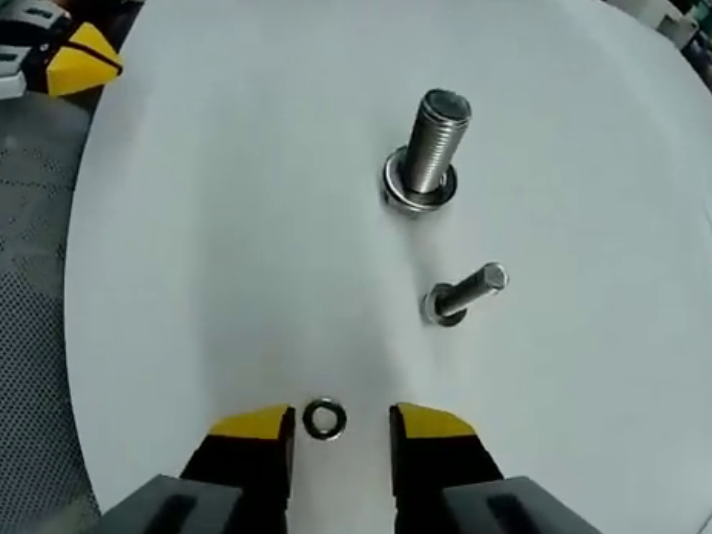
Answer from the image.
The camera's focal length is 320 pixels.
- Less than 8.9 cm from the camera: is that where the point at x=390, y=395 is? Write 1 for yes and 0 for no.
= 0
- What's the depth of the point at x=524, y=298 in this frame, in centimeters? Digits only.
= 15.1
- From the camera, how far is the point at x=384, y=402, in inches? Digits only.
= 5.3
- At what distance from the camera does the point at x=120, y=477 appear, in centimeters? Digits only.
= 11.3
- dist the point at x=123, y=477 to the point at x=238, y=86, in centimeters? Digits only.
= 25.5
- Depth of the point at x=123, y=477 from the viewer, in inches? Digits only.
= 4.4
